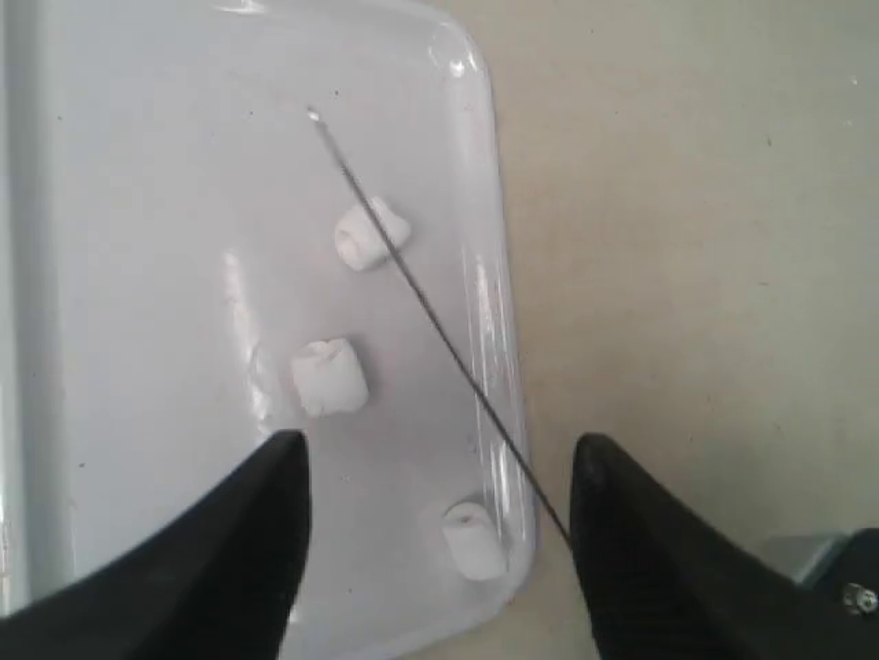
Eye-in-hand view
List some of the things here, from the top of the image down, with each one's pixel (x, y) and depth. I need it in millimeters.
- white plastic tray: [175, 201], 234 mm
- white marshmallow: [357, 242], 269 mm
- white marshmallow: [328, 378], 256 mm
- white marshmallow: [473, 539], 284 mm

